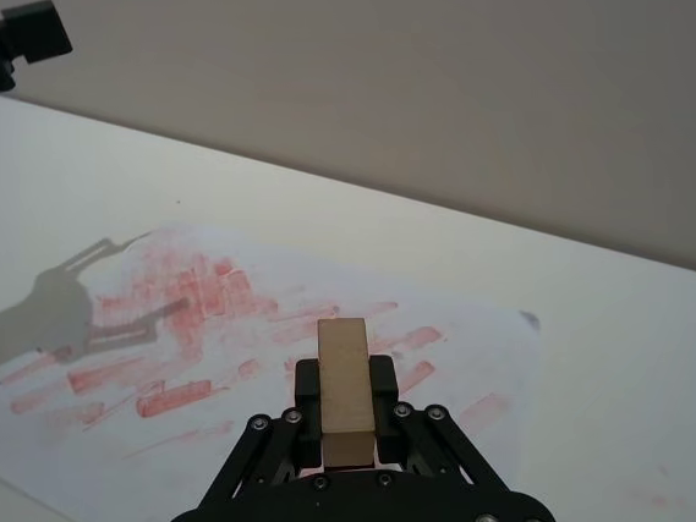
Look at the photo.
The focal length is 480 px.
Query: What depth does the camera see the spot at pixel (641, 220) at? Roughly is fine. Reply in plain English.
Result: Looking through the camera, the spot at pixel (641, 220) is about 33 centimeters away.
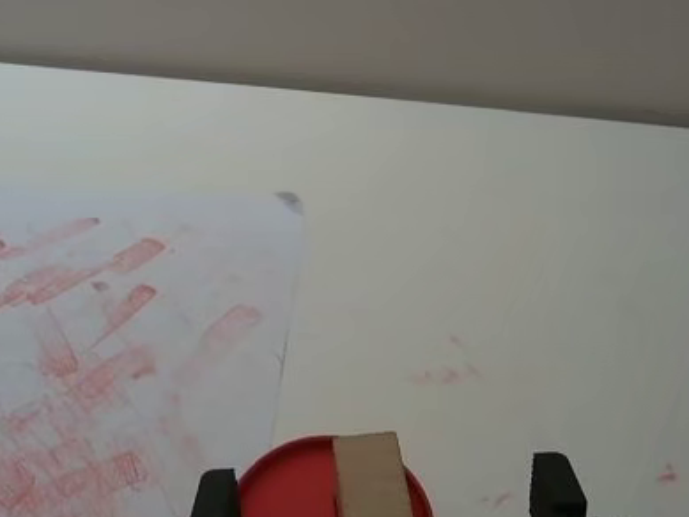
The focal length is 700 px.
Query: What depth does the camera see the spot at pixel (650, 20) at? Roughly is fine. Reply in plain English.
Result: Looking through the camera, the spot at pixel (650, 20) is about 33 centimeters away.
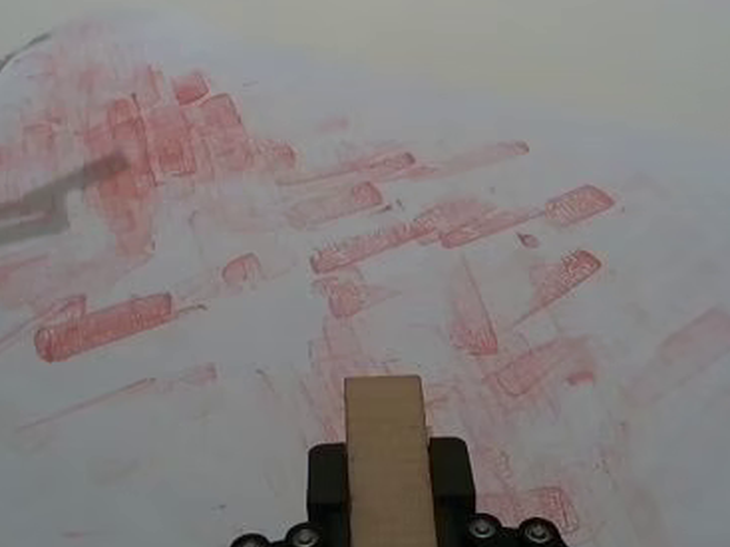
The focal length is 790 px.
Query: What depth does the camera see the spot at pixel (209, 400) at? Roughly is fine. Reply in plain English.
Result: Looking through the camera, the spot at pixel (209, 400) is about 22 centimeters away.
